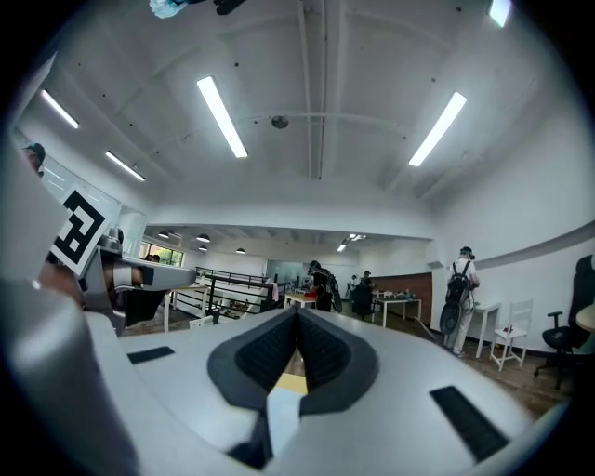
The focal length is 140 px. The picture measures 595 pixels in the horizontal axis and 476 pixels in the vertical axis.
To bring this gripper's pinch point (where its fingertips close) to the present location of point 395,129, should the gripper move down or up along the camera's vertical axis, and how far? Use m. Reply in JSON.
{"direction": "up", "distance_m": 1.867}

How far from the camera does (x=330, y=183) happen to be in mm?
3079

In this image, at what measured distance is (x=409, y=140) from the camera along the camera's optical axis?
1769 mm

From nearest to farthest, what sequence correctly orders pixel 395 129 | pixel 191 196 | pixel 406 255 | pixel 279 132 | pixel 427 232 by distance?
pixel 395 129 < pixel 279 132 < pixel 427 232 < pixel 191 196 < pixel 406 255

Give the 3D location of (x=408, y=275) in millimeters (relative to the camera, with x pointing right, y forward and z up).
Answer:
(3490, 3744, -1157)

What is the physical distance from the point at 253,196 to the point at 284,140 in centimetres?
141.9

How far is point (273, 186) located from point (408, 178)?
3.16 m

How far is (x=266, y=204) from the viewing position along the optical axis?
119.38 inches

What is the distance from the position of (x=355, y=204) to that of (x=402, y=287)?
349.6cm

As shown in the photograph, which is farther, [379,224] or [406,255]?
[406,255]

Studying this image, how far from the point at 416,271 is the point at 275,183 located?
457.6 centimetres

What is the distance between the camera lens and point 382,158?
91.77 inches

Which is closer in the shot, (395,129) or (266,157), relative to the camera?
(395,129)

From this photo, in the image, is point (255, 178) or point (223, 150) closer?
point (223, 150)

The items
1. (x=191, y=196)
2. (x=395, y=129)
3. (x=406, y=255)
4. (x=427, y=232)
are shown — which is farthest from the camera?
(x=406, y=255)

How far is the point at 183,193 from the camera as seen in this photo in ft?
11.17

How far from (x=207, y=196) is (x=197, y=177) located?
103.2 cm

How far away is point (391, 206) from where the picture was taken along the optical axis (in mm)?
2813

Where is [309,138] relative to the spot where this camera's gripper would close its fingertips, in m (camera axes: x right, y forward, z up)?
(0.173, 1.979, 1.790)

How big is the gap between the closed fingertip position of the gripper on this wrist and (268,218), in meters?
2.94

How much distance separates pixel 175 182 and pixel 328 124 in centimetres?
494.2

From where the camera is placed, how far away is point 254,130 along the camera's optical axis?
7.196 feet

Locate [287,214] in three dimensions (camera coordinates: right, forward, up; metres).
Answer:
(-0.248, 2.927, 0.535)

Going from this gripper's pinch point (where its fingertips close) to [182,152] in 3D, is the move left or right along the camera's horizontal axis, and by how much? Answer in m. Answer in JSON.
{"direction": "left", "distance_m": 2.918}

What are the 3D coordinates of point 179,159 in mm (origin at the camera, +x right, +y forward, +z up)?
(-3195, 2759, 2144)

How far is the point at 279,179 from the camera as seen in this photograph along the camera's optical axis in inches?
125.82

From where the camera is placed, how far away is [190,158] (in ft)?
9.09
